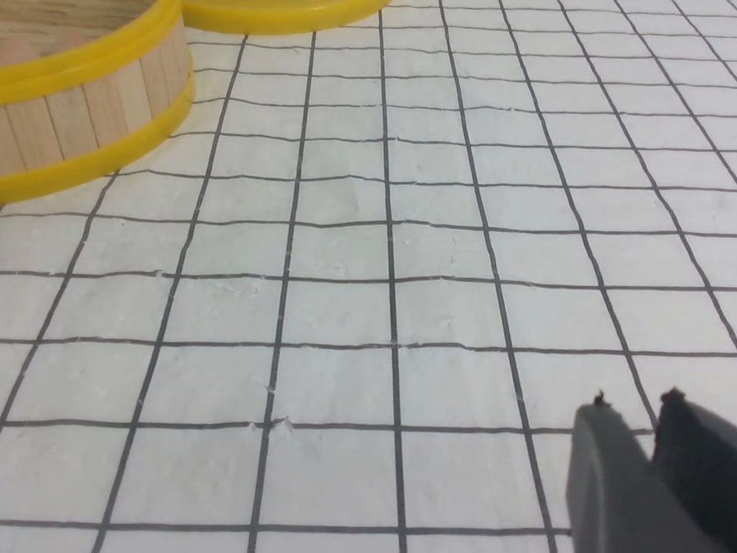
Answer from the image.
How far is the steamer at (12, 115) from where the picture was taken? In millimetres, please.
About 333 mm from the camera.
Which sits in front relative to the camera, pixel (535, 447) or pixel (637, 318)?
Pixel (535, 447) is closer to the camera.
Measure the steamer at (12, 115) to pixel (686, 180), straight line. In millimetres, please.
That's roughly 352 mm.
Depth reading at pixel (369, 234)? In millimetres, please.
About 348 mm.
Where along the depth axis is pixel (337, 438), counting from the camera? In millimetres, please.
About 257 mm.
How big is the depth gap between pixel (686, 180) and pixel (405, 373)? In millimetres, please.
111 mm, approximately.
